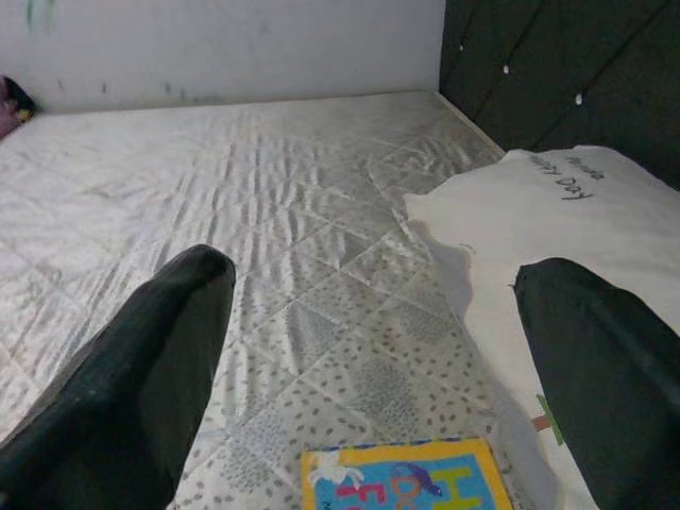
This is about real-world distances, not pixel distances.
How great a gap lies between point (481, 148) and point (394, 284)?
0.56 m

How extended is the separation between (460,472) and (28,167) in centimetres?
113.4

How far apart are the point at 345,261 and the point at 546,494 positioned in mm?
419

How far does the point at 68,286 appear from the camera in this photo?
66.3cm

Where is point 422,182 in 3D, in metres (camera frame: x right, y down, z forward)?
(0.176, -0.146, 0.920)

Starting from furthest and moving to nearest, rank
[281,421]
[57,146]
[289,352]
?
[57,146], [289,352], [281,421]

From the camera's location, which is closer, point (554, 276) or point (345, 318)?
point (554, 276)

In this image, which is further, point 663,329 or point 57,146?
point 57,146

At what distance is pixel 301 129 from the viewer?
46.38 inches

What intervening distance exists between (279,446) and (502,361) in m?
0.24

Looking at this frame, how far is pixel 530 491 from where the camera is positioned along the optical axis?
0.39m

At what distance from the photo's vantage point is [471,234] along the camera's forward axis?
0.55 m

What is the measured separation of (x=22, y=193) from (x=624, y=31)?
115.2 cm

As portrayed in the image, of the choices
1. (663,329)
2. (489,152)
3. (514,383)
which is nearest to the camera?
(663,329)

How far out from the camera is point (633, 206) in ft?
1.54

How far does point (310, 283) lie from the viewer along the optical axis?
659mm

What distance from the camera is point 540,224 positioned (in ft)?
1.61

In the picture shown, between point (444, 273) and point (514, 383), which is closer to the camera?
point (514, 383)

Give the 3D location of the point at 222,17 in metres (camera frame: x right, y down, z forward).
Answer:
(-0.340, -0.679, 1.255)

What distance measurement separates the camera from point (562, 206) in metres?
0.50

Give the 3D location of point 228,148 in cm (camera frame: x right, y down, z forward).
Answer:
(-27.7, -25.7, 108.2)

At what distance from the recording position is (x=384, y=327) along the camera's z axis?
1.919 ft

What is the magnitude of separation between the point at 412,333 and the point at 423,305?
0.191ft
